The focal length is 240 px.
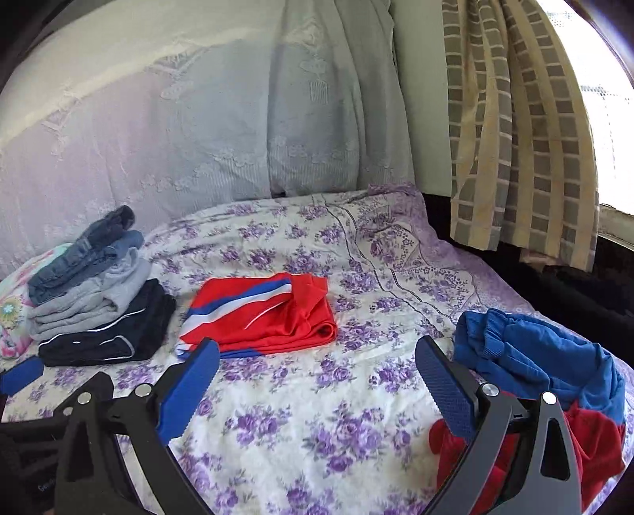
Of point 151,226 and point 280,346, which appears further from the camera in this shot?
point 151,226

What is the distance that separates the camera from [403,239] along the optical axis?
548 millimetres

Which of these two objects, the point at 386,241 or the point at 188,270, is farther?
the point at 386,241

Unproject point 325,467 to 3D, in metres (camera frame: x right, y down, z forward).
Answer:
(0.005, 0.169, 0.160)

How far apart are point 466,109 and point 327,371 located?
56.2 cm

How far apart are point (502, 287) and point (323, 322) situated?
397 millimetres

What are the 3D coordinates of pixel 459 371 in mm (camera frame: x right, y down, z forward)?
(52, 37, 74)

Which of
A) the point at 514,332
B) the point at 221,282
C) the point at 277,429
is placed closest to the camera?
the point at 277,429

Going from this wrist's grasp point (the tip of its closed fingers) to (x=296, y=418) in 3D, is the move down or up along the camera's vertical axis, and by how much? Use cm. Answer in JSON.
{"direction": "down", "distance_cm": 11.2}

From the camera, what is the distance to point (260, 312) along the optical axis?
34.9 cm

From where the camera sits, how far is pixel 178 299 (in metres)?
0.435

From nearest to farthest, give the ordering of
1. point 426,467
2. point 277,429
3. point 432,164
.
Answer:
point 426,467
point 277,429
point 432,164

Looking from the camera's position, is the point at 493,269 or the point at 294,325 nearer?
the point at 294,325

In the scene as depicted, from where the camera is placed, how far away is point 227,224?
21.44 inches

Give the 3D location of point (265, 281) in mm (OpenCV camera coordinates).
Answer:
(-90, 19, 408)

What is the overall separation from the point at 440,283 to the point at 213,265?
48.2cm

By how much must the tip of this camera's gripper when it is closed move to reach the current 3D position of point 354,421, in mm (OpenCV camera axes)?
(34, 113, 78)

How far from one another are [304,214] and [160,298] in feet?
1.247

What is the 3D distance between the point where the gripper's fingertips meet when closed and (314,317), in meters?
0.216

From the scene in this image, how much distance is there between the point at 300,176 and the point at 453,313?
49.7 cm

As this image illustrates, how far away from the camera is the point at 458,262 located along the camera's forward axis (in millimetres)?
481

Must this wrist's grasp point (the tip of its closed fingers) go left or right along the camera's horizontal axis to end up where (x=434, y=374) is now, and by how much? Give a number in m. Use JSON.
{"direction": "right", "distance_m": 0.047}

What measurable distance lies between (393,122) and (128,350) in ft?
2.900

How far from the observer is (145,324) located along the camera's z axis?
0.295 metres

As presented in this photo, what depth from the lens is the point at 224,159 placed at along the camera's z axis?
53.1cm

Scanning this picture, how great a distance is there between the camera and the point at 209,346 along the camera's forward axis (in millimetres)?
97

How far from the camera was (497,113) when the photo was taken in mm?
292
